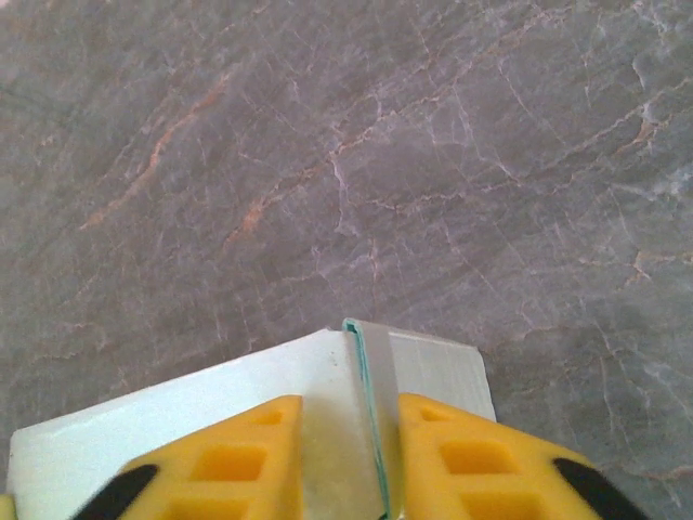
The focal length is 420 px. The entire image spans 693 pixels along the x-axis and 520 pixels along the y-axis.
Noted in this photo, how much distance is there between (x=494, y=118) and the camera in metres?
0.188

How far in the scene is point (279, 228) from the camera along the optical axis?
0.785 feet

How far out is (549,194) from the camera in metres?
0.172

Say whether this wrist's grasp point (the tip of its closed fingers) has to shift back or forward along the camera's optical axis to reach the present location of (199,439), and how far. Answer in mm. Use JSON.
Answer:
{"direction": "back", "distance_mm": 21}

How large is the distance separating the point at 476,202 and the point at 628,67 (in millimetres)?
77

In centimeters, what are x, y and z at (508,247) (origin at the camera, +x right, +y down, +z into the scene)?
(6.6, -0.4, 17.7)

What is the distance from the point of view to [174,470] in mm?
63

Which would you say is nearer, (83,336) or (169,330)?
(169,330)

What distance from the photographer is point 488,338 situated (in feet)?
0.574

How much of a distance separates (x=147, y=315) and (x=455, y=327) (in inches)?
8.21

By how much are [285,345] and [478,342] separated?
0.103 metres

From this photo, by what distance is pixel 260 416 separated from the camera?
0.265ft

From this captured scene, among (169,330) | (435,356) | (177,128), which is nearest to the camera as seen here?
(435,356)

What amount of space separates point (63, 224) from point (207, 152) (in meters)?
0.174

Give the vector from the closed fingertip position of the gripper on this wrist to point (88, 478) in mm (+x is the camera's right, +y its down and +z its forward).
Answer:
(-83, 35, 39)

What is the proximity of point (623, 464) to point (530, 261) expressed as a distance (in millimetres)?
78

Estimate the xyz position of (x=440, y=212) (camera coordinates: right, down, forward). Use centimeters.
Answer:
(4.1, -2.0, 19.4)

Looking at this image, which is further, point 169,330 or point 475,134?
point 169,330

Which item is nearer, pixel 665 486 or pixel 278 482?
pixel 278 482

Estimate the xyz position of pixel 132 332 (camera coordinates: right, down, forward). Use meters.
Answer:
(-0.150, 0.052, 0.289)

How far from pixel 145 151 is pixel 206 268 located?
118 mm

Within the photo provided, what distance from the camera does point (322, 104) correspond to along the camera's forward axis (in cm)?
23.8

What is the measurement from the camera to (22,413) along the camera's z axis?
34.3 cm

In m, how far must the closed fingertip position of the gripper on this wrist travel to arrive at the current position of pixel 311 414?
0.009

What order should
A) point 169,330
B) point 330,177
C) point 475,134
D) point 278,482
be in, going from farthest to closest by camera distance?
point 169,330 > point 330,177 > point 475,134 > point 278,482

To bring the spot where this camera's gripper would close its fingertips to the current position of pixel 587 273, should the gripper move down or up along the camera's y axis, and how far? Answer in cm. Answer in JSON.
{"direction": "up", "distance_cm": 2.9}

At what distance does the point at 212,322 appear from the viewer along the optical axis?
0.253m
